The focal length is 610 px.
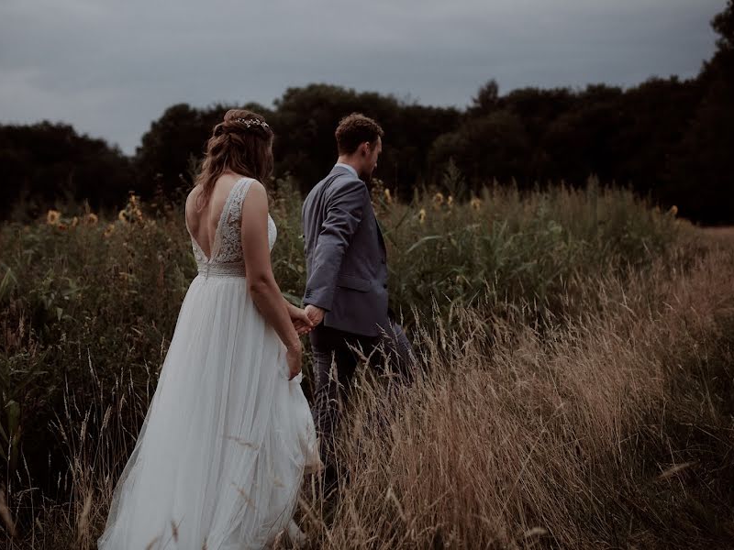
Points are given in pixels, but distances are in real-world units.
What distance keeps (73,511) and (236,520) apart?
94cm

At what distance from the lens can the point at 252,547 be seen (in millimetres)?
2220

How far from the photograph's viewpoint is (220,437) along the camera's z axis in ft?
7.49

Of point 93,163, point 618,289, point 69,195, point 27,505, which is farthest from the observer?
point 93,163

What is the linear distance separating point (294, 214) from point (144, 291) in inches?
55.2

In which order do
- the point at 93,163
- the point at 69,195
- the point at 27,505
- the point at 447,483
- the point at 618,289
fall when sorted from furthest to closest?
the point at 93,163 > the point at 69,195 > the point at 618,289 > the point at 27,505 > the point at 447,483

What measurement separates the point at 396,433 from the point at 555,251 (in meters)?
3.84

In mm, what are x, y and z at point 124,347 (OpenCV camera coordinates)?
(-1382, 415, 3448)

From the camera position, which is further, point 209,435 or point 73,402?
point 73,402

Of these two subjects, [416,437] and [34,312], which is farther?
[34,312]

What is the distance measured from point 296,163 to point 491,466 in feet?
50.6

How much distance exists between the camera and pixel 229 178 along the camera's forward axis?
236 cm

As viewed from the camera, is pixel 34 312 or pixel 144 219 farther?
pixel 144 219

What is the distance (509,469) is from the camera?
246cm

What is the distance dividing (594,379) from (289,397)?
1637 mm

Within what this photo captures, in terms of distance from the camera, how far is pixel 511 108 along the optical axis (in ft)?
95.9

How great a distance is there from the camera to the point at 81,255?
5.32 m

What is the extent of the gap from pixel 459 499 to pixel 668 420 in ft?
4.82

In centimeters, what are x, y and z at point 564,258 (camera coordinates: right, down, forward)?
(179, -15, 561)

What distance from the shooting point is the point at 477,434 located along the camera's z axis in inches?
95.5

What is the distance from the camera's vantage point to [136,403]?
3.31 metres

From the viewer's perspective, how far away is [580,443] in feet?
9.36

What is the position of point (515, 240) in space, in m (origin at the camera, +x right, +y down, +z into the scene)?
(1.39, -0.32, 5.81)
